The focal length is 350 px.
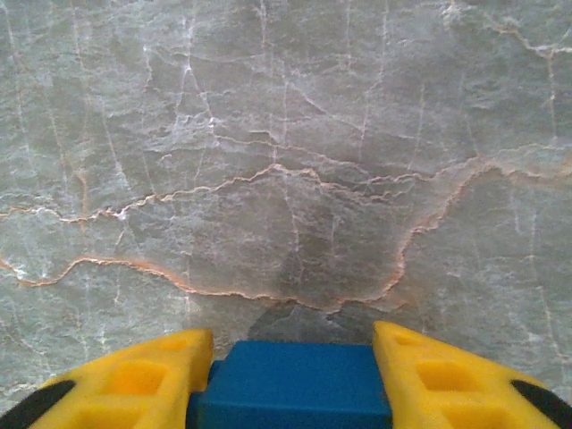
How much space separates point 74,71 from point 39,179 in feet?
0.114

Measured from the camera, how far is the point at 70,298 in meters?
0.107

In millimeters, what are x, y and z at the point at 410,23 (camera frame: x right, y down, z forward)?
(32, -50, 93)

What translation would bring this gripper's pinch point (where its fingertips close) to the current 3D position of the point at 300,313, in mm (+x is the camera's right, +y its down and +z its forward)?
(3, -7, 5)

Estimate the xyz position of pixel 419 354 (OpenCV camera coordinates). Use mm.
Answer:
(27, 30, 73)

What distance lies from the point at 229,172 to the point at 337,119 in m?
0.034

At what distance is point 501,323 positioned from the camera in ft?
0.300

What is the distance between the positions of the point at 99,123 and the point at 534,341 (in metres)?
0.136

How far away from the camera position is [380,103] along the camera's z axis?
94 mm

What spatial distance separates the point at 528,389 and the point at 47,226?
129 mm

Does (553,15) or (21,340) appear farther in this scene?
(21,340)

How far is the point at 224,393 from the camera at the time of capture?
0.072 m

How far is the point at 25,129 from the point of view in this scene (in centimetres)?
10.8

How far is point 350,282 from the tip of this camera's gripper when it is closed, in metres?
0.023

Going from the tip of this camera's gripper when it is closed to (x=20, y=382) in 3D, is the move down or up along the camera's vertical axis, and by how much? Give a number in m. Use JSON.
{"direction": "down", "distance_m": 0.019}

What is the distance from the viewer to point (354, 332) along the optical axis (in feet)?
0.317

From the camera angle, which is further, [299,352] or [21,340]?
[21,340]

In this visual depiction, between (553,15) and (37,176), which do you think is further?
(37,176)

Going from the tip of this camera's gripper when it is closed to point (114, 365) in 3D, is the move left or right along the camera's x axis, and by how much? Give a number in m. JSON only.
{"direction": "left", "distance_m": 0.036}

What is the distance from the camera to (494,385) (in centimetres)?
6.3

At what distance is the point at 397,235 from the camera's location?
9.4cm

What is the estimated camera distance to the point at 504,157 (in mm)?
90

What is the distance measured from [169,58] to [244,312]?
0.077 m

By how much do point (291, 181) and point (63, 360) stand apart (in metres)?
0.091

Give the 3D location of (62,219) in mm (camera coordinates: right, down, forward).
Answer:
(-71, 2, 107)
